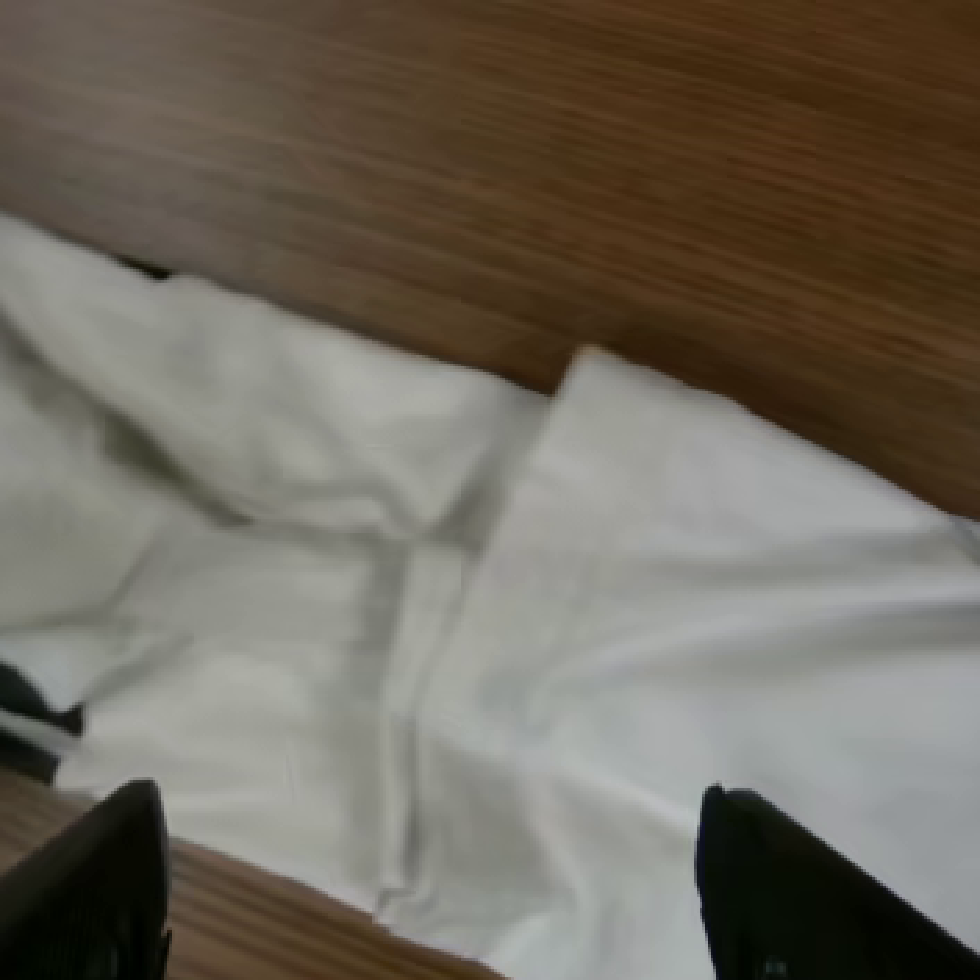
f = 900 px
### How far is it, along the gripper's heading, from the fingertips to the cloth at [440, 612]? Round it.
about 5 in

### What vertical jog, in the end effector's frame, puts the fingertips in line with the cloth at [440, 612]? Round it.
down 2 in

